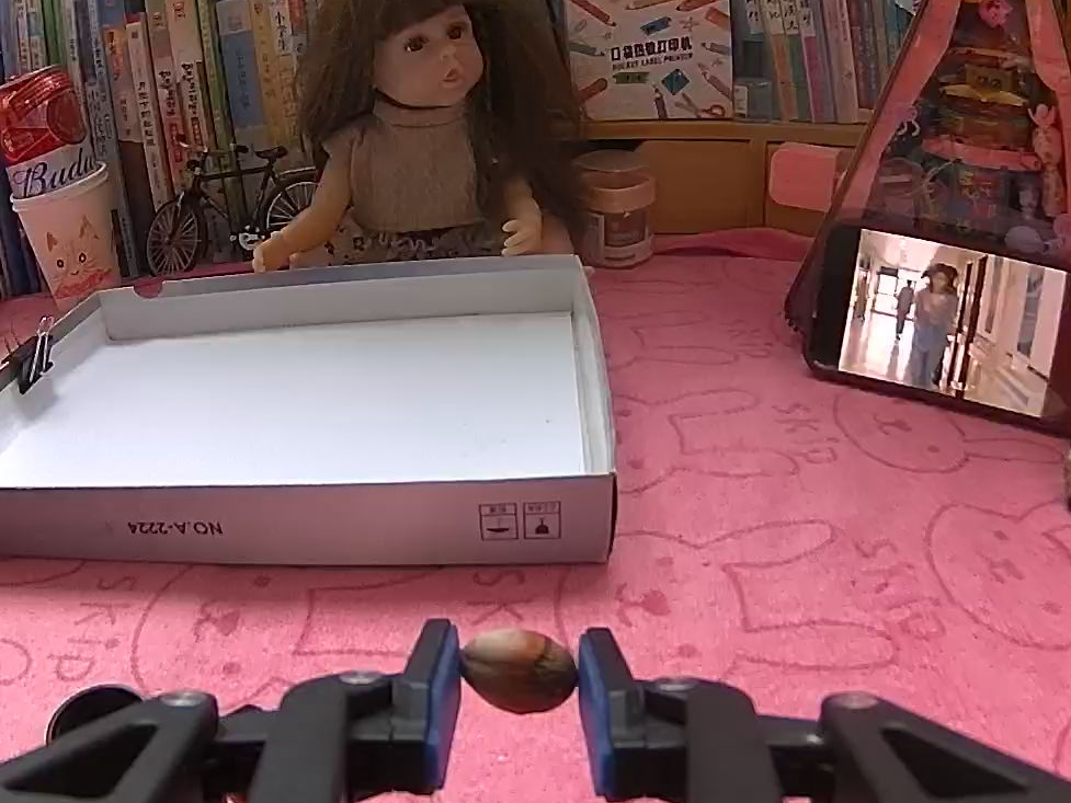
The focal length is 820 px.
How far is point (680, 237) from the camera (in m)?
0.564
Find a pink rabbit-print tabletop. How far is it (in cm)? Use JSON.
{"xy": [856, 627], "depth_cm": 23.9}
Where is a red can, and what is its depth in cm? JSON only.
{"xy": [40, 128], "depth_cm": 46.6}
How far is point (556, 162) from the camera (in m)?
0.493
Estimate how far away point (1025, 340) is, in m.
0.333
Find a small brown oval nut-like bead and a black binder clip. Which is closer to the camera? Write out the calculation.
Small brown oval nut-like bead: at (522, 673), depth ≈ 12.8 cm
Black binder clip: at (31, 366), depth ≈ 38.3 cm
Comparison: 12.8 < 38.3
Closer to the camera: small brown oval nut-like bead
